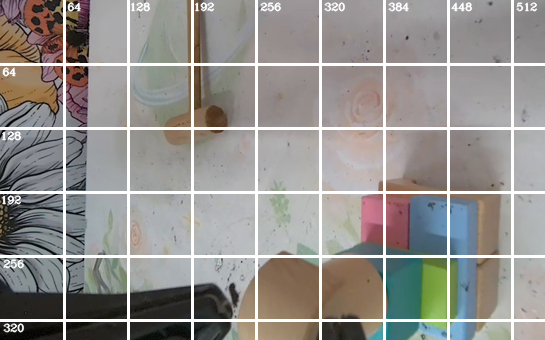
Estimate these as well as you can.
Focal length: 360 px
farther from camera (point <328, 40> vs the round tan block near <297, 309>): point <328, 40>
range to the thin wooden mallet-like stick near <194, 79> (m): 0.37
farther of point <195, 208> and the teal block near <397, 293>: point <195, 208>
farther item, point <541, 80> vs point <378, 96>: point <378, 96>
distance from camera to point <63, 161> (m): 0.66
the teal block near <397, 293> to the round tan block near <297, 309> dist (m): 0.05
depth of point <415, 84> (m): 0.21
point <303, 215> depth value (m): 0.29
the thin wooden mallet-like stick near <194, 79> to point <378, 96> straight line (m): 0.21
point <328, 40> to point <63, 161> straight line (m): 0.55
